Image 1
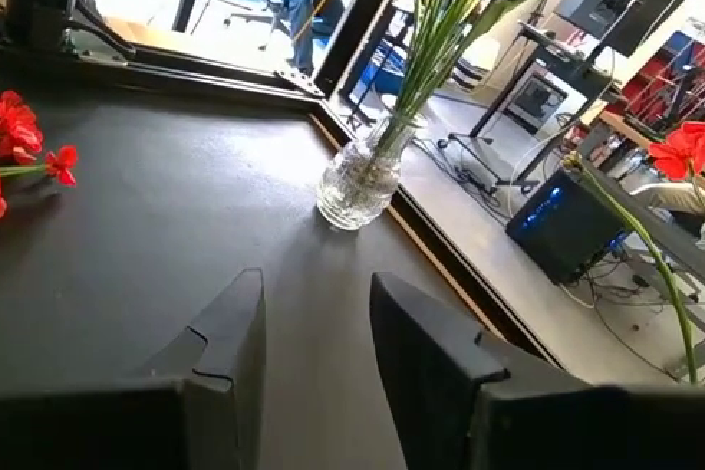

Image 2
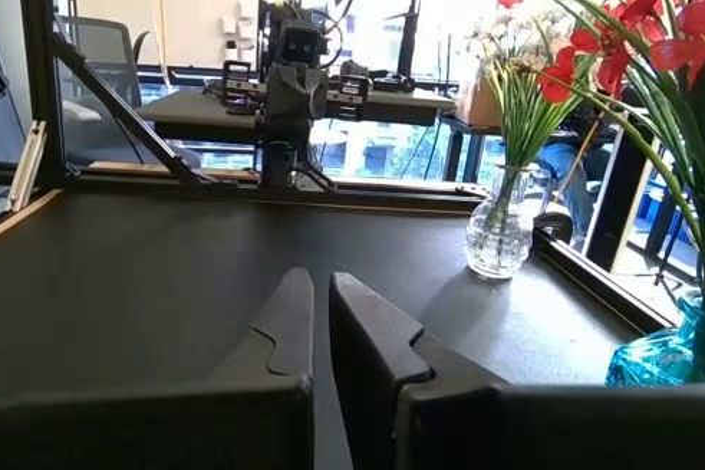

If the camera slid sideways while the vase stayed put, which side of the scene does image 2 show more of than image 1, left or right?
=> left
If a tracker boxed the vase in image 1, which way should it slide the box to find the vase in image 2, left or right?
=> right
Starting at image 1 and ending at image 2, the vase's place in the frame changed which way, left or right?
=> right
